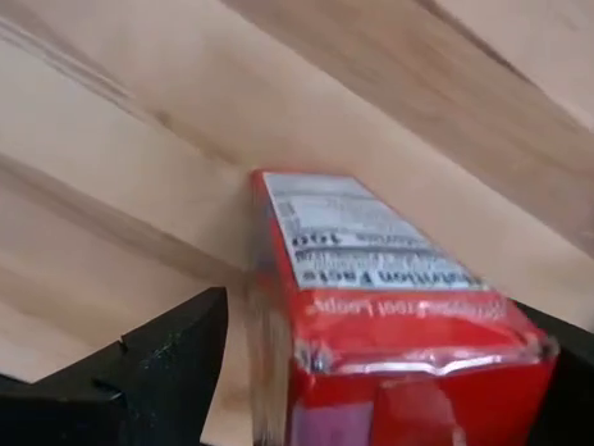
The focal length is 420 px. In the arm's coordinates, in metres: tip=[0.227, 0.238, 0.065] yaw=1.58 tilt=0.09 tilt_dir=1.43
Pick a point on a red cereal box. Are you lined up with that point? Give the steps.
Red cereal box: pixel (402, 359)
Going straight down, the gripper lands at: (351, 301)
Gap right in the image ≈ -0.002 m
Gap up in the image ≈ 0.018 m (measured in the arm's xy plane; from this camera angle, the point appears below the landing spot)
Image right, in the arm's axes = (cos(yaw), sin(yaw)) = (cos(1.58), sin(1.58)) = (-0.009, 1.000)
Image up, in the arm's axes = (-sin(yaw), cos(yaw)) = (-1.000, -0.009)
Move = gap right × image right + gap up × image up = -0.002 × (-0.009, 1.000) + 0.018 × (-1.000, -0.009) = (-0.018, -0.002) m
Goal = tip + move = (0.227, 0.238) + (-0.018, -0.002) = (0.209, 0.236) m
Length of the move = √((-0.018)² + (-0.002)²) = 0.018 m
Lined up (within 0.02 m)? 0.018 < 0.02, so yes
